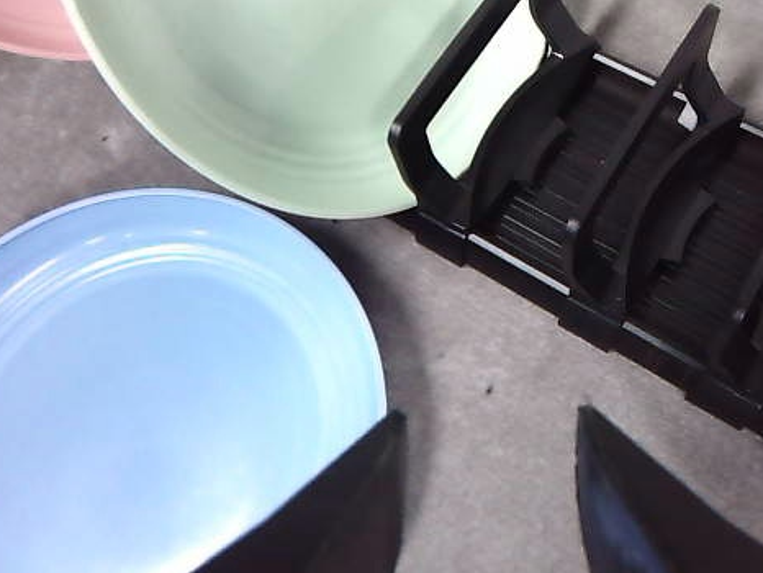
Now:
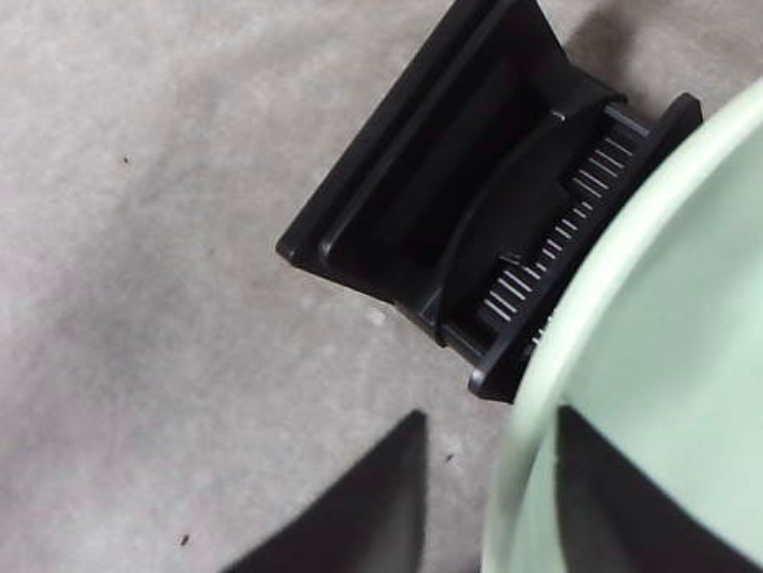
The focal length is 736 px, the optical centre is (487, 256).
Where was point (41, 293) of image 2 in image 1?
out of view
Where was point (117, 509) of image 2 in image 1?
out of view
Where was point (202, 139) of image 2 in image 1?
out of view
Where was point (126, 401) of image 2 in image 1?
out of view
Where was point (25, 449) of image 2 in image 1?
out of view
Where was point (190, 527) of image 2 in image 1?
out of view
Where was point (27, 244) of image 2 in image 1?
out of view
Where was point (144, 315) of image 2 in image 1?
out of view
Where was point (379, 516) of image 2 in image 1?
on the gripper
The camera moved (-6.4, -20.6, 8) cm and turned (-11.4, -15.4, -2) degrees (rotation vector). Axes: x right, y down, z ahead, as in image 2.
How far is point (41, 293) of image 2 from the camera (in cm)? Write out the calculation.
In image 1: out of view, so can't triangulate
Depth by eye ≈ 35.7 cm
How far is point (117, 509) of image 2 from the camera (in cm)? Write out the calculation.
In image 1: out of view, so can't triangulate
Depth by eye ≈ 32.2 cm
